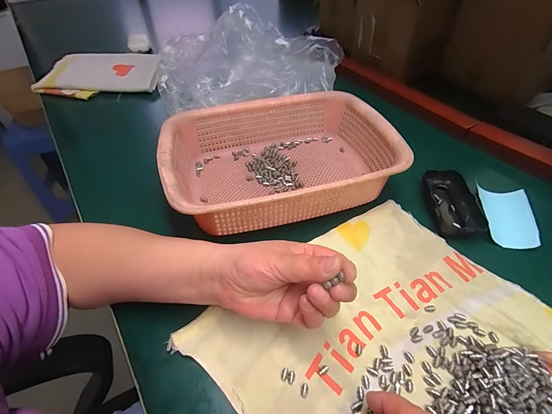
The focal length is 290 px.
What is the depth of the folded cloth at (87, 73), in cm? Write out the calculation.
Opposite edges: (32, 85), (157, 83)
True size ≈ 28.2 cm
Size in pixels = √((157 − 32)² + (85 − 83)²) = 125 px
Depth = focal length × true size / size in pixels = 290 × 28.2 / 125 = 65.4 cm
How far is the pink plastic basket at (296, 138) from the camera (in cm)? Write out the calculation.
Opposite edges: (161, 186), (408, 144)
True size ≈ 33.7 cm
Size in pixels = √((408 − 161)² + (186 − 144)²) = 251 px
Depth = focal length × true size / size in pixels = 290 × 33.7 / 251 = 38.9 cm
